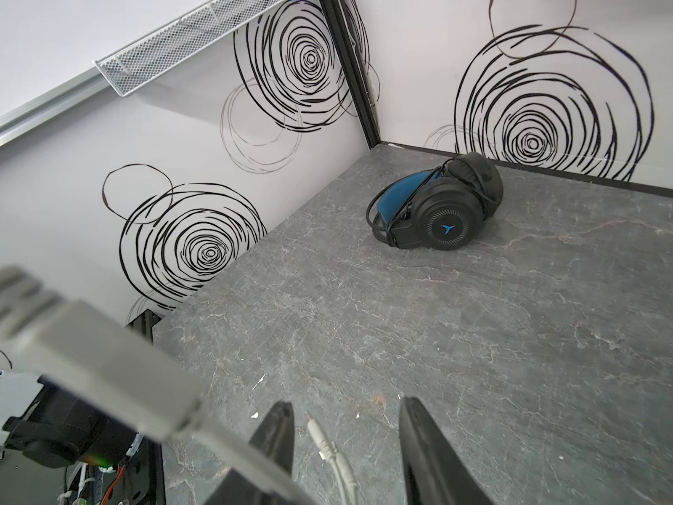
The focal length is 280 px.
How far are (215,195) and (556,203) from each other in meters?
0.68

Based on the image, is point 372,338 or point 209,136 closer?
point 372,338

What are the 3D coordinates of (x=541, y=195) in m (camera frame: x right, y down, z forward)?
(0.324, -0.085, 0.435)

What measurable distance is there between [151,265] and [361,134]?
24.82 inches

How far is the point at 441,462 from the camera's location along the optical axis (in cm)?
6.4

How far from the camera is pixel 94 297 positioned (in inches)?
24.59

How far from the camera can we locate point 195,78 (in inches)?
22.88

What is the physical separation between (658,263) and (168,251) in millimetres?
834

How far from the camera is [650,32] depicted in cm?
31.8

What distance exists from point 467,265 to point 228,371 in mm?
403

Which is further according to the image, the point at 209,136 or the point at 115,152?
the point at 209,136

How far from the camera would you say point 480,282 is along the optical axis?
37.9cm

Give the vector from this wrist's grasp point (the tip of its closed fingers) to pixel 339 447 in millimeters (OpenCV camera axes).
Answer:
(2, 155, 223)

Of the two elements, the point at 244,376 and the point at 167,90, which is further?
the point at 167,90

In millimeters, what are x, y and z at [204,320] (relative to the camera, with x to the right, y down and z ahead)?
(-263, 128, 574)

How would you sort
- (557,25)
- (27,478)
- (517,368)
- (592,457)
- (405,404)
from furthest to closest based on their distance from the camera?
(27,478), (557,25), (517,368), (592,457), (405,404)

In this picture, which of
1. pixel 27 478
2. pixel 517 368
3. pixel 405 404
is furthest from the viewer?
pixel 27 478

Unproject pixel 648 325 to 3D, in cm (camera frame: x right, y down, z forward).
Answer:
(31.3, 6.8, 27.2)

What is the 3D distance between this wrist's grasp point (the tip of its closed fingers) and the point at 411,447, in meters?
0.03

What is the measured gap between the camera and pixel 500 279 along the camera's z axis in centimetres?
37.0

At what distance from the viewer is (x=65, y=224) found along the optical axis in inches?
21.90

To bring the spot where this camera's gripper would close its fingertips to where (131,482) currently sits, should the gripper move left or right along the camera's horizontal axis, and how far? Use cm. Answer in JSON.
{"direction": "left", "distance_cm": 27.2}

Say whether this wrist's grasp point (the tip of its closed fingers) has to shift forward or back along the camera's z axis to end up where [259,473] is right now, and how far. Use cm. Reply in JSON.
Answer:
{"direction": "back", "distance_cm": 3.7}

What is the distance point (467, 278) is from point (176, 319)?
1.910ft

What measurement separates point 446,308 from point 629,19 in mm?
394

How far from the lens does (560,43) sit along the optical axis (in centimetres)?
39.1

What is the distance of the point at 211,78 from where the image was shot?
596 millimetres
